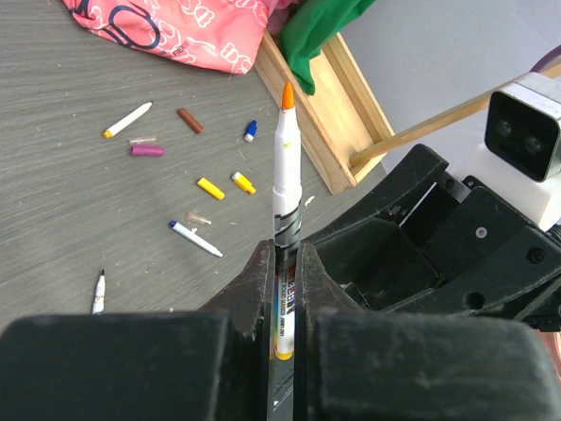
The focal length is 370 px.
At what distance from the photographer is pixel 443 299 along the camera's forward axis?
16.6 centimetres

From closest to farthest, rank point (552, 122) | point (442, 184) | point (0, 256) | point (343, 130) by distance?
point (552, 122)
point (442, 184)
point (0, 256)
point (343, 130)

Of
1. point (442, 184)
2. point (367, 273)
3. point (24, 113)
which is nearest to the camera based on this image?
point (442, 184)

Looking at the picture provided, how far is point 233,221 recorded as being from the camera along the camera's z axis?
53.8 centimetres

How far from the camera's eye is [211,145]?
54.8 cm

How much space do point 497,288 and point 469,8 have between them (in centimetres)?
71.4

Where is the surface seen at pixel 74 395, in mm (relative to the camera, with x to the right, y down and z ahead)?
(-17, 15, 30)

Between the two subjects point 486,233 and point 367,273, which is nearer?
point 486,233

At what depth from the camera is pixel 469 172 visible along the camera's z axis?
0.21 m

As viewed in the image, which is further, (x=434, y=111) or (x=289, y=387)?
(x=434, y=111)

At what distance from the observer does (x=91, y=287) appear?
0.40m

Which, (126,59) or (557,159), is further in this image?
(126,59)

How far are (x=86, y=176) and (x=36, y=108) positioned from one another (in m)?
0.09

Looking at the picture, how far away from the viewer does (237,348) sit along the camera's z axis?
0.04 m

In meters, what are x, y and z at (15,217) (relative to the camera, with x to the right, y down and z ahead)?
(-0.263, 0.007, 0.369)

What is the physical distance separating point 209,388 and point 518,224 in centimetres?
19.0

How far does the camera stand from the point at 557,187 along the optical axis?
0.17 meters

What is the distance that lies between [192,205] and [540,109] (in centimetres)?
41.5

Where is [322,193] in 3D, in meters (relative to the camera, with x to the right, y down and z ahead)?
(0.079, -0.032, 0.685)

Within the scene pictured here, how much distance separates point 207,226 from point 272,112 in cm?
25.6

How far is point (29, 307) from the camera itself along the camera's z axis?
0.36 meters

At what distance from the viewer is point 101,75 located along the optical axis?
18.28 inches

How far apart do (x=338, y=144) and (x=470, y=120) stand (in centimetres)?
28.1
